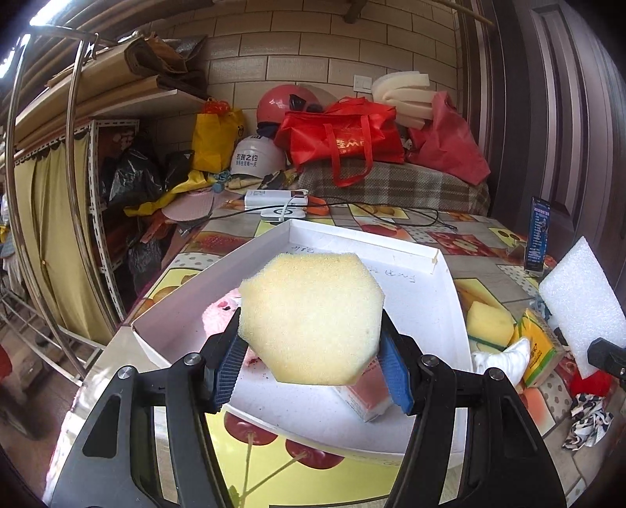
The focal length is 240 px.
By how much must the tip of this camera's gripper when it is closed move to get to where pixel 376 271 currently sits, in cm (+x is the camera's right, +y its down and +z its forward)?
(9.5, -1.2, 20.2)

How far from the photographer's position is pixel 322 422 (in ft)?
0.45

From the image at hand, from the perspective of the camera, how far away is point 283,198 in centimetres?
53.4

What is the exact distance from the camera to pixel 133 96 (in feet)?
1.45

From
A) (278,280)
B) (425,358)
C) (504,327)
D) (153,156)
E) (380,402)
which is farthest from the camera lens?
(153,156)

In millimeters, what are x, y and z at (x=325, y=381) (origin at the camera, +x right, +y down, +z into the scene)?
(6, 50, 86)

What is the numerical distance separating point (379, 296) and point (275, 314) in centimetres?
4.5

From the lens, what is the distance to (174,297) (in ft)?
0.63

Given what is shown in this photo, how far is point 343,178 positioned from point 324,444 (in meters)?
0.72

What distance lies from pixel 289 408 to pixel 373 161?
742 millimetres

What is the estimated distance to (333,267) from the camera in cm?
10.8

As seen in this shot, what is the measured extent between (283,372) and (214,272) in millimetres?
182

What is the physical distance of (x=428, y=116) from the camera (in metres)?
0.71

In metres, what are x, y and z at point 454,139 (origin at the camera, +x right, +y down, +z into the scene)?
(0.507, -0.410, 0.666)

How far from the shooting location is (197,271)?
0.972 ft

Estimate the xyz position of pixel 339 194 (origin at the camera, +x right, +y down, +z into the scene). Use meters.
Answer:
(0.093, -0.199, 0.762)

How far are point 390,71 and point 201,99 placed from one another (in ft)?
2.77

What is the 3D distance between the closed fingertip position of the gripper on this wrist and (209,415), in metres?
0.10

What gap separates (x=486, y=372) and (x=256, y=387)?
15.3 cm

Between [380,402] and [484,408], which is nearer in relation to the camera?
[484,408]

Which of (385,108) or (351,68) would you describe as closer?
(385,108)

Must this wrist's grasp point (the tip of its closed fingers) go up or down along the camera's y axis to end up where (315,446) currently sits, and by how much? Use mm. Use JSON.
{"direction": "down", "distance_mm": 70}

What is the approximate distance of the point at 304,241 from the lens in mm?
397

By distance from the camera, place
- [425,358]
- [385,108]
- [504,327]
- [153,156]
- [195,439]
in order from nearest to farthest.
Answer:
[195,439]
[425,358]
[504,327]
[385,108]
[153,156]

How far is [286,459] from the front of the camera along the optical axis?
0.11 meters

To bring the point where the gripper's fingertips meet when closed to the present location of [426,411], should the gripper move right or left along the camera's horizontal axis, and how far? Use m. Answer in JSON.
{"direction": "right", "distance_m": 0.034}

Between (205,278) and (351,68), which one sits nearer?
(205,278)
